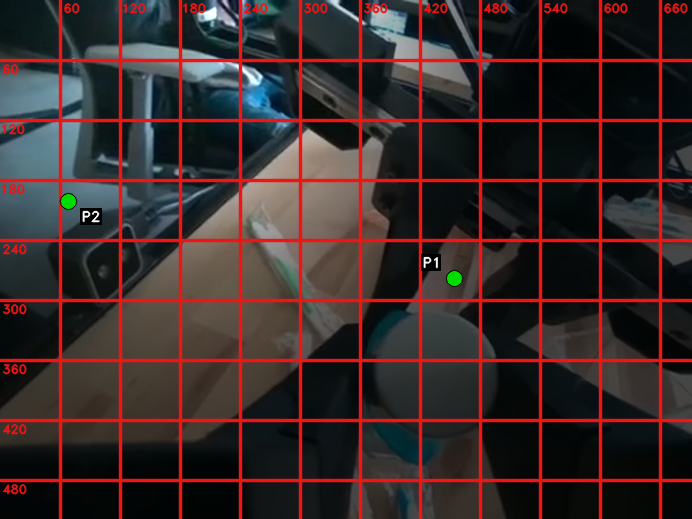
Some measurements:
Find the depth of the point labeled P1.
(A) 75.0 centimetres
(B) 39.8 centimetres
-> B
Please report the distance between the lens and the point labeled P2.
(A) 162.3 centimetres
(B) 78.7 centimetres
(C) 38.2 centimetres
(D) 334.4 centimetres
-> A
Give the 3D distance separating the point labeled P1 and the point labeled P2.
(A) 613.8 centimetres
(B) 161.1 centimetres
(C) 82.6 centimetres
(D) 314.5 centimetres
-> B
